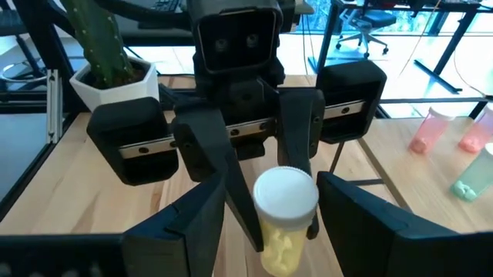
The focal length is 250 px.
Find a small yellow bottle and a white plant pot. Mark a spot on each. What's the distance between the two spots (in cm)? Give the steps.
Small yellow bottle: pixel (285, 188), depth ≈ 9.9 cm
White plant pot: pixel (144, 88), depth ≈ 44.5 cm
Gap in the image plane ≈ 23.2 cm
Depth gap = 44.5 - 9.9 = 34.6 cm
Total distance = sqrt(gap in the image plane^2 + depth gap^2) = sqrt(23.2^2 + 34.6^2) = 41.7 cm
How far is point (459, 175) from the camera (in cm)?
28.9
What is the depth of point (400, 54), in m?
3.245
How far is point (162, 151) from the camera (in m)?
0.168
